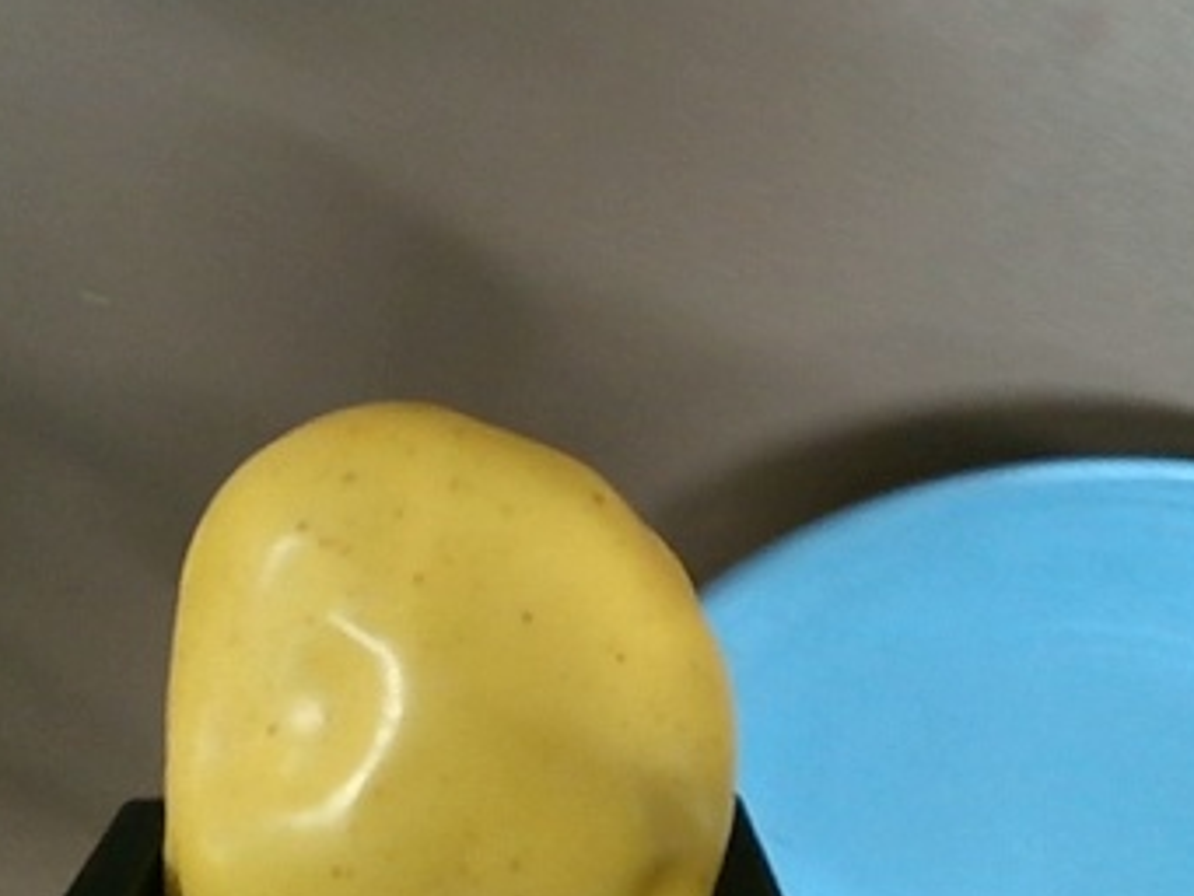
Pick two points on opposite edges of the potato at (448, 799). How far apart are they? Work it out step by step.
Actual span: about 5.6 cm
Opposite edges: (166, 799), (733, 799)
Span in the image = 733 - 166 = 567 px
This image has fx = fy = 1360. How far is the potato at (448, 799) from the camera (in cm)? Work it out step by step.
Depth = focal length * actual span / span in the image = 1360 * 5.6 / 567 = 13.4 cm
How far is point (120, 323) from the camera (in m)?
0.249
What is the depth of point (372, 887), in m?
0.123
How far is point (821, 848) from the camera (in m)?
0.246
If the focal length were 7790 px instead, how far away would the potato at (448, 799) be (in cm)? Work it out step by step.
Depth = focal length * actual span / span in the image = 7790 * 5.6 / 567 = 76.9 cm
